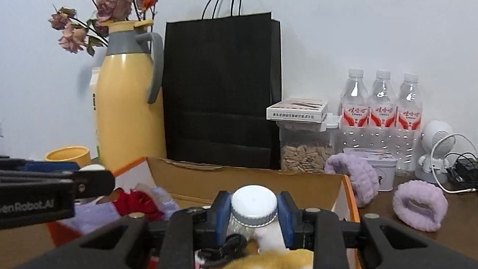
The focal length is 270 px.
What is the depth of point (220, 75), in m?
0.547
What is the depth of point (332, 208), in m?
0.386
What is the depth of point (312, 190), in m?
0.387
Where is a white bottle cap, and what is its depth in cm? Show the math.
Pixel: (254, 203)
Endpoints: (254, 184), (254, 227)
Size in pixels = 227 - 184 = 43 px
Physical size ≈ 2.1 cm
Depth = focal length · physical size / size in pixels = 270 · 2.1 / 43 = 13.2 cm
